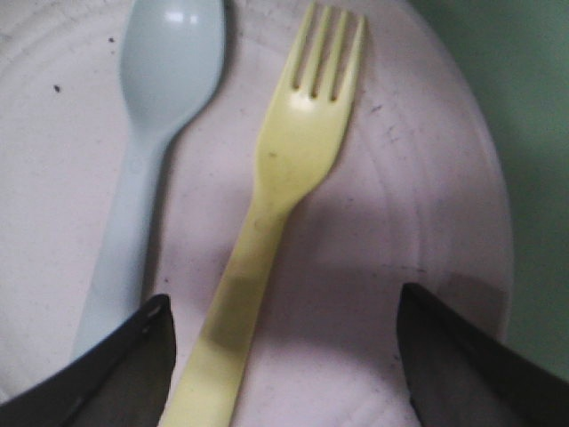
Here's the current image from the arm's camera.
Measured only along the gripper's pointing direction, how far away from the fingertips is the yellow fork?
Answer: Approximately 2.9 centimeters.
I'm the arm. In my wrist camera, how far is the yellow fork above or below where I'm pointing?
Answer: 4.4 centimeters up.
